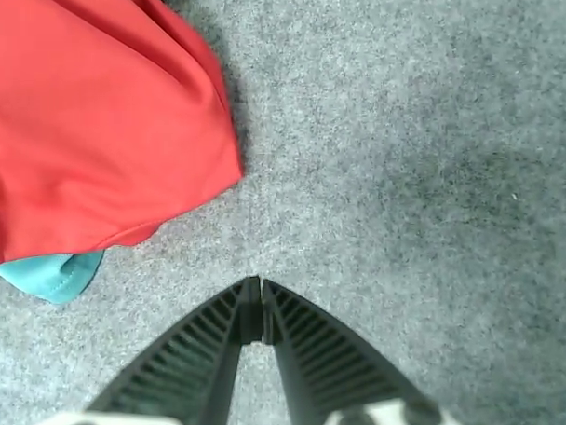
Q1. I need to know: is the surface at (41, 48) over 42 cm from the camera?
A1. Nope.

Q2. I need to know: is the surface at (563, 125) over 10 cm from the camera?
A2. Yep.

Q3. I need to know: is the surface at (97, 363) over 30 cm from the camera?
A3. Nope.

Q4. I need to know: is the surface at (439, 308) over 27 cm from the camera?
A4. Nope.

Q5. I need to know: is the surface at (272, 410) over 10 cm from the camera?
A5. Yep.

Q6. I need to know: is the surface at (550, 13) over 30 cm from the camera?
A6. Nope.

